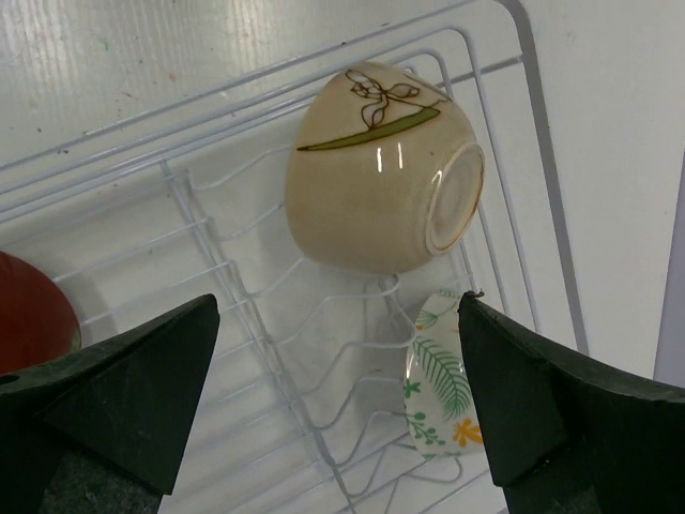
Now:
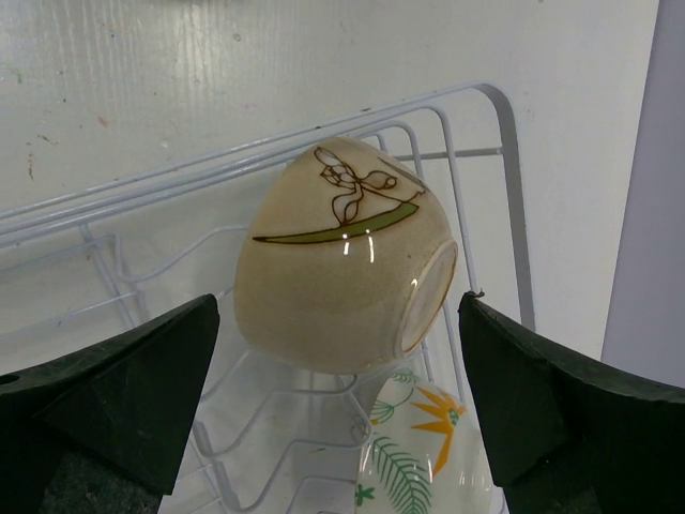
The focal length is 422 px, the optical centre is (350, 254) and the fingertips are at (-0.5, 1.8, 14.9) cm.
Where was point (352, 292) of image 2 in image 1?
[382, 187]
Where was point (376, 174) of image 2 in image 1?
[400, 86]
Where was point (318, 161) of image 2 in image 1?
[349, 79]
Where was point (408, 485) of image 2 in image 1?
[451, 379]
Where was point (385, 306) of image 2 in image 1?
[413, 199]
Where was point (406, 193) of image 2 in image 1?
[428, 100]
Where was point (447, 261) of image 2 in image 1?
[475, 167]
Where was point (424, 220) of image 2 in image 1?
[445, 123]
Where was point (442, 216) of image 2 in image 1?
[465, 123]
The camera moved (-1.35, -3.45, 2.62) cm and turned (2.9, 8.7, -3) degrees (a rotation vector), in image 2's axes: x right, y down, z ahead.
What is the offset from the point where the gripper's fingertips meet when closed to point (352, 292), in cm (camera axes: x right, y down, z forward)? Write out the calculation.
Same point in image 1: (382, 187)
Lens distortion: small
Corrected for the turn = (382, 187) rotated by (-2.9, -8.7, 3) degrees = (321, 209)
Parallax in y = 209 - 292 = -83 px
Pixels from centre = 209 - 254 = -45 px
Depth = (focal length * move down - pixels from centre * move ahead) / parallax = (422 * (-3.45) - (-45) * 2.62) / (-83) = (-1455.9 - (-117.9)) / (-83) = -1338 / (-83) = 16.1 cm
Right of the camera = (x - centre x) * depth / focal length = (352 - 350) * 16.1 / 422 = 0.1 cm
Down from the camera = (y - centre y) * depth / focal length = (292 - 254) * 16.1 / 422 = 1.4 cm
From the fingertips = (right, down, depth) - fingertips = (0.1, 1.4, 16.1) - (-0.5, 1.8, 14.9) = (0.6, -0.4, 1.2) cm
Would the fingertips close on that exact spot? maybe
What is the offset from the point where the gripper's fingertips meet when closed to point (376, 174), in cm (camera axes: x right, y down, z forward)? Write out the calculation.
Same point in image 1: (400, 86)
Lens distortion: small
Corrected for the turn = (400, 86) rotated by (-2.9, -8.7, 3) degrees = (343, 113)
Parallax in y = 113 - 174 = -61 px
Pixels from centre = 113 - 254 = -141 px
Depth = (focal length * move down - pixels from centre * move ahead) / parallax = (422 * (-3.45) - (-141) * 2.62) / (-61) = (-1455.9 - (-369.42)) / (-61) = -1086.48 / (-61) = 17.8 cm
Right of the camera = (x - centre x) * depth / focal length = (376 - 350) * 17.8 / 422 = 1.1 cm
Down from the camera = (y - centre y) * depth / focal length = (174 - 254) * 17.8 / 422 = -3.4 cm
From the fingertips = (right, down, depth) - fingertips = (1.1, -3.4, 17.8) - (-0.5, 1.8, 14.9) = (1.6, -5.2, 2.9) cm
Would the fingertips close on that exact spot? no
